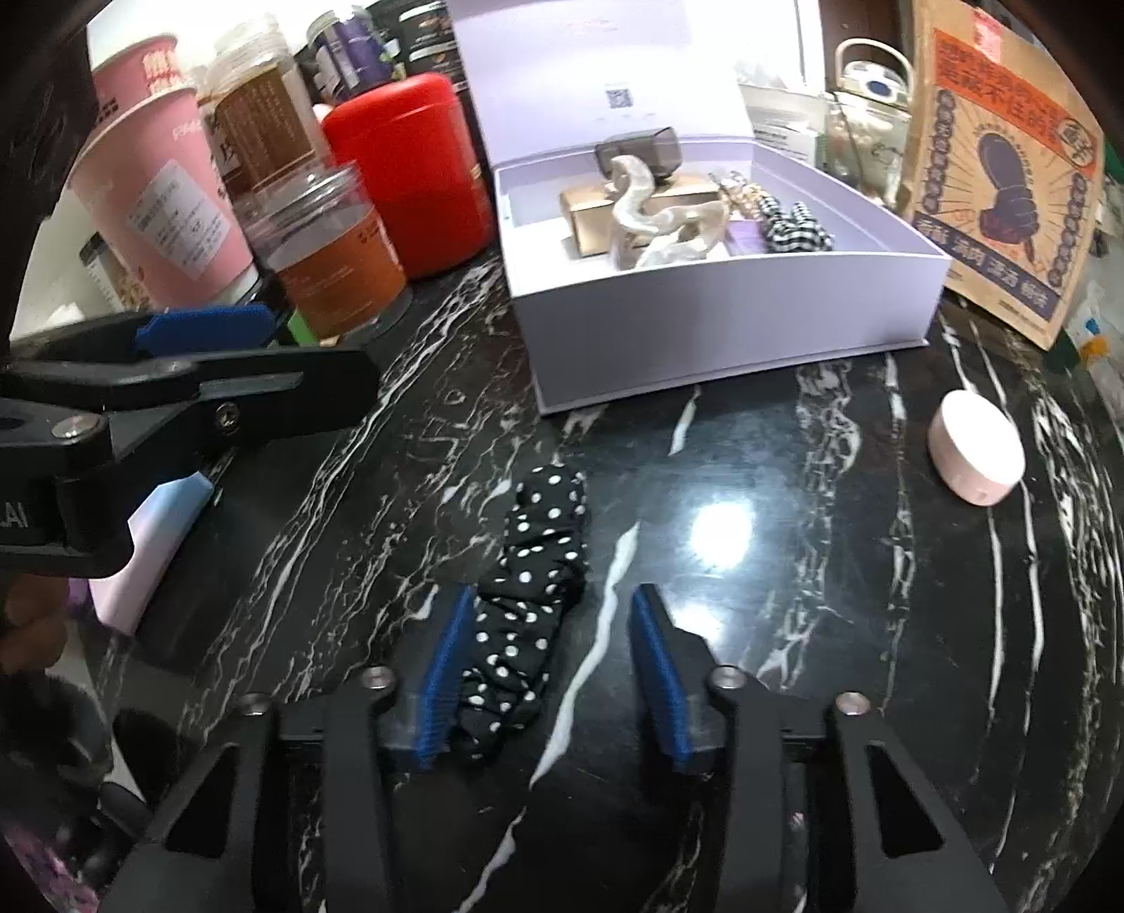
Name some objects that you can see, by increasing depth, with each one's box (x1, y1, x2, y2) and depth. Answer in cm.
1. black polka dot scrunchie: [454, 465, 587, 759], 11.8 cm
2. black checkered scrunchie: [757, 193, 834, 253], 17.4 cm
3. clear jar with orange label: [247, 165, 410, 339], 19.6 cm
4. red plastic jar: [322, 73, 495, 278], 20.1 cm

